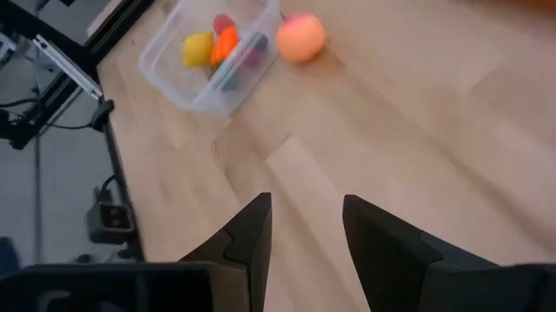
(1) Keeping the peach-pink ball visible while masking the yellow lemon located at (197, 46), from which side of the image should a card slide in: left or right?
Solution: left
(2) If a person looks straight into the lens, is the peach-pink ball on their right side relative to the yellow lemon?
Solution: no
